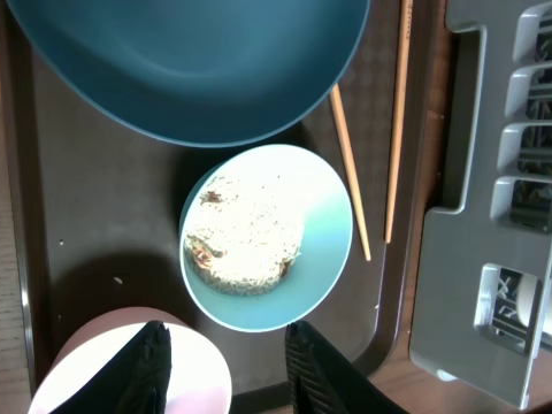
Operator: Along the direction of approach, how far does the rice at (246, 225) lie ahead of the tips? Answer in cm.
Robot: Close to 16 cm.
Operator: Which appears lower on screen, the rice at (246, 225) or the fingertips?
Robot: In the camera image, the fingertips appear lower than the rice at (246, 225).
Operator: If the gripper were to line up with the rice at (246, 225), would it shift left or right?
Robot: Right.
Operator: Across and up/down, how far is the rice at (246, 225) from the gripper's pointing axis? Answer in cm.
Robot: The gripper should go 2 cm right and 5 cm down.
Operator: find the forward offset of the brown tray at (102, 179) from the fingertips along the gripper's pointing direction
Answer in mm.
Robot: About 145 mm.
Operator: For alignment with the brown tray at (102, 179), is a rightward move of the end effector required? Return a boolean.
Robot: false
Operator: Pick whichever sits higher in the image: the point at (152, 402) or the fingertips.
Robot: In the image, the fingertips appear higher than the point at (152, 402).
